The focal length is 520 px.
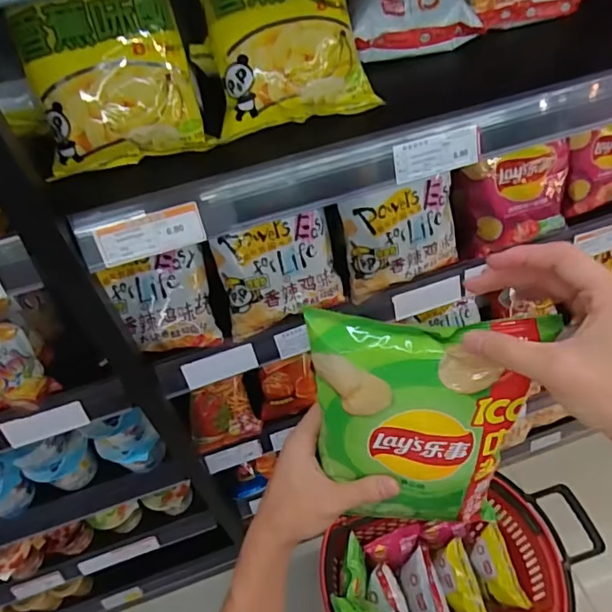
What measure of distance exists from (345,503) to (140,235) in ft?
0.963

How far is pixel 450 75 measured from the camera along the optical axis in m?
0.641

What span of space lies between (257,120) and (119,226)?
0.176m

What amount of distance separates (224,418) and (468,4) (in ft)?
2.171

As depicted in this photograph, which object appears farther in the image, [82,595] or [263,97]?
[82,595]

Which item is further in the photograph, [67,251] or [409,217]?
[409,217]

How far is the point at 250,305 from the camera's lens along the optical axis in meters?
0.634

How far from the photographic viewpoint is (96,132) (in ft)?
1.583

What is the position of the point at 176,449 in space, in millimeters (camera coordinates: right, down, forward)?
(-204, 225, 806)

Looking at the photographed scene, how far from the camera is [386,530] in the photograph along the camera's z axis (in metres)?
1.129

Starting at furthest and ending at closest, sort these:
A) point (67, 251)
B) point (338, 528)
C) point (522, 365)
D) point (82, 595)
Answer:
point (82, 595) > point (338, 528) > point (67, 251) > point (522, 365)

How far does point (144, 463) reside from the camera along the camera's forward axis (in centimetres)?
81.9

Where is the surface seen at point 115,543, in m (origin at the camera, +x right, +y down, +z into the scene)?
(-0.388, 0.484, 1.045)

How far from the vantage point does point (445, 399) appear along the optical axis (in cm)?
36.0

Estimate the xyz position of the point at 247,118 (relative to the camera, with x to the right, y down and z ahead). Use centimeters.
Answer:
(-5.9, -19.0, 52.2)

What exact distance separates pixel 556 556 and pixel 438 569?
24.7 centimetres

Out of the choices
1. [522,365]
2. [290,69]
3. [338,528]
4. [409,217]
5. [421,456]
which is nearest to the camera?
[522,365]

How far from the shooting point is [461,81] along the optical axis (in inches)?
25.75

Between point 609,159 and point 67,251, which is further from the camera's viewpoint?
point 609,159

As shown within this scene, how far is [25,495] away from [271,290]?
1.786 feet

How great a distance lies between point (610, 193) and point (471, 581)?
0.841 meters

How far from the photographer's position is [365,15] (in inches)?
22.06

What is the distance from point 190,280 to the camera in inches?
24.76
